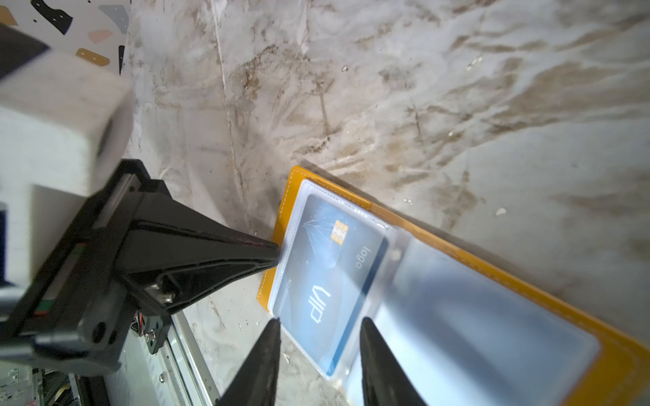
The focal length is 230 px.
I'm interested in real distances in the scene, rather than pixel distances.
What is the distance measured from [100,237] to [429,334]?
0.159 metres

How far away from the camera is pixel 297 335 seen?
144 mm

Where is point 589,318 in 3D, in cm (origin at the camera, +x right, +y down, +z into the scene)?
(8.9, 3.6, 7.5)

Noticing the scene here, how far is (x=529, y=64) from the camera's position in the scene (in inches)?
3.36

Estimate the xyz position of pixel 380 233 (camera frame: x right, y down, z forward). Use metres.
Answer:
(0.029, 0.015, 0.111)

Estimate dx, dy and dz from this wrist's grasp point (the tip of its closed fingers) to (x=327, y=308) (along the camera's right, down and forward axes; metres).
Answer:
(0.005, 0.007, 0.035)

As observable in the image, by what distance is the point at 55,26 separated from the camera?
0.350 metres

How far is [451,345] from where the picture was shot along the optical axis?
0.315 ft

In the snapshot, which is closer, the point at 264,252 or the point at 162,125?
the point at 264,252

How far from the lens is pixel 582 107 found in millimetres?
78

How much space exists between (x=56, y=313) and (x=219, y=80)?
18.5 centimetres

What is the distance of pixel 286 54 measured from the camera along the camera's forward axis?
157mm

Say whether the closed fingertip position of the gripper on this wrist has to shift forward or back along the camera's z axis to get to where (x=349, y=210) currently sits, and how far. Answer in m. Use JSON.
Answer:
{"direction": "forward", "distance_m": 0.027}

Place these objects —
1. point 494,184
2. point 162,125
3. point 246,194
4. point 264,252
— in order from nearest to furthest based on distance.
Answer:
point 494,184
point 264,252
point 246,194
point 162,125

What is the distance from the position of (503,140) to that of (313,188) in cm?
9.0

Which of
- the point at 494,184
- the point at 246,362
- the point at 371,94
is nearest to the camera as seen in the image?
the point at 246,362

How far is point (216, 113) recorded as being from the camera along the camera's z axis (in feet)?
0.686

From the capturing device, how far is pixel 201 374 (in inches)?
9.46

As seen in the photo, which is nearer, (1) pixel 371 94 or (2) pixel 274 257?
(1) pixel 371 94

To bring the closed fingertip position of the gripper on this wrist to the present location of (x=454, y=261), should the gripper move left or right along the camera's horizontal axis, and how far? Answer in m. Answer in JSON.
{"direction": "right", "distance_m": 0.057}

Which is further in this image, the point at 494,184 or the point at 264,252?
the point at 264,252

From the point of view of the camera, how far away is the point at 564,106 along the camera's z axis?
8.0cm

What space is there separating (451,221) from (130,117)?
0.136 m

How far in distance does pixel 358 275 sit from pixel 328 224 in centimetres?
3.0

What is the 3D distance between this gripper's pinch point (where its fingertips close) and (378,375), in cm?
3.4

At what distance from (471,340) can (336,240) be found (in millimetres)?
70

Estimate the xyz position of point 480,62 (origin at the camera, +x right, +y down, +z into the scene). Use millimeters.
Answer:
(66, -53, 94)
